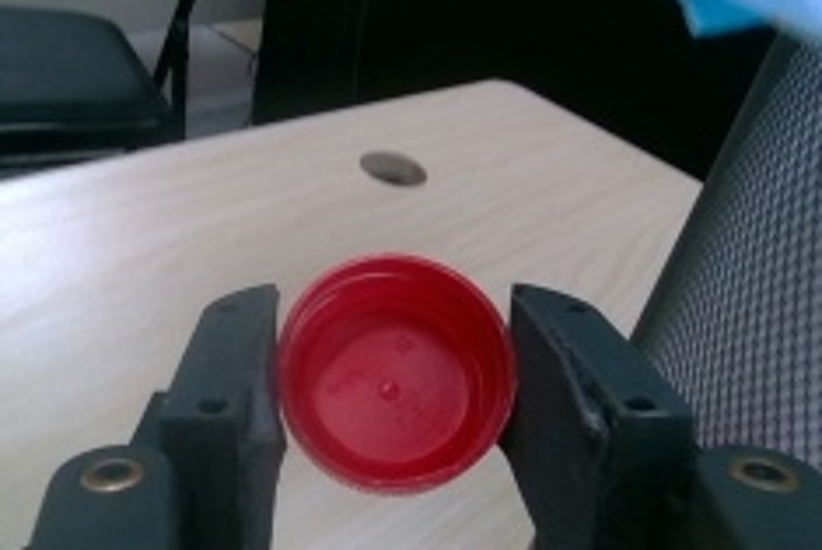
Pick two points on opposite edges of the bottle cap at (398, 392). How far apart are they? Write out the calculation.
True size ≈ 3.1 cm
Edges: (398, 257), (398, 492)
Apparent size = 492 − 257 = 235 px
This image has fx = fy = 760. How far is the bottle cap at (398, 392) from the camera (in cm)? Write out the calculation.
Distance = focal length × true size ÷ apparent size = 760 × 3.1 ÷ 235 = 10.0 cm
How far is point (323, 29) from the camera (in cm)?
172.9
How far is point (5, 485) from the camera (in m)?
0.283
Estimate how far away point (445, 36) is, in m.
1.801
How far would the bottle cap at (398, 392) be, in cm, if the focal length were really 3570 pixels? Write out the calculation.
Distance = focal length × true size ÷ apparent size = 3570 × 3.1 ÷ 235 = 47.1 cm
